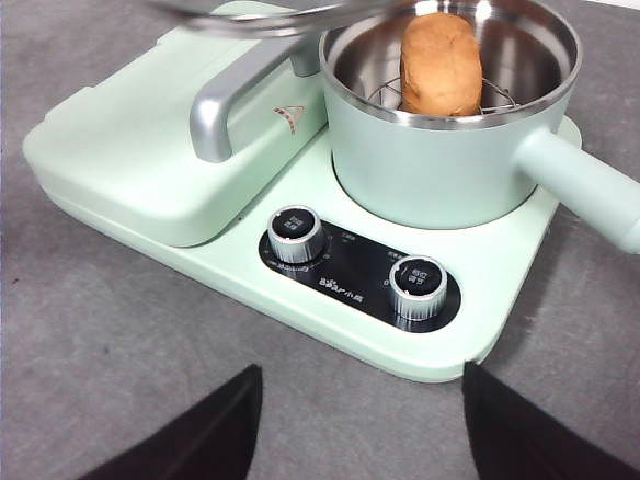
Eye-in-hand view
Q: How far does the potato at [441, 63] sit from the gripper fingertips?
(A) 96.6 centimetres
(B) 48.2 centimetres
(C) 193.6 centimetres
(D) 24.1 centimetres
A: (D) 24.1 centimetres
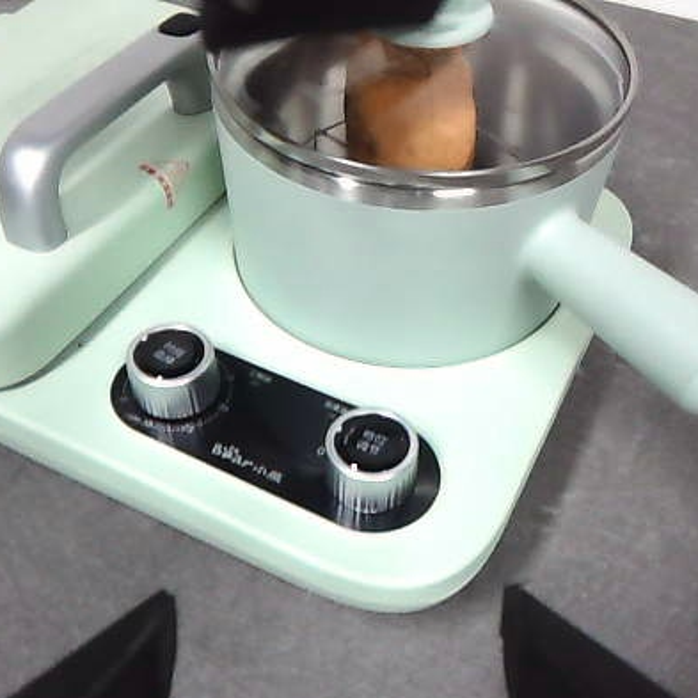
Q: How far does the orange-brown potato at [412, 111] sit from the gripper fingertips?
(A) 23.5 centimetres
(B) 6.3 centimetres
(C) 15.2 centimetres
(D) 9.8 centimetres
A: (A) 23.5 centimetres
